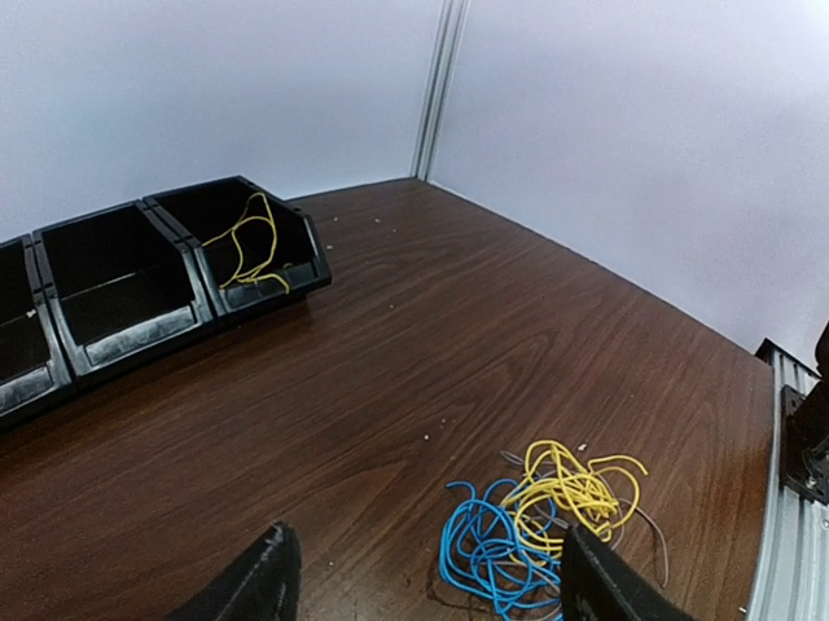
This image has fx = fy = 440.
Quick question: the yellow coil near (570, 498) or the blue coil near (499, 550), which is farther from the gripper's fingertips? the yellow coil
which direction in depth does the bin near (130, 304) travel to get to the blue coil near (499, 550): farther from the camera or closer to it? closer
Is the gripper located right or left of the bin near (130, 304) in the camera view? right
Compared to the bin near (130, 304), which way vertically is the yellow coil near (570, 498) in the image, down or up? down
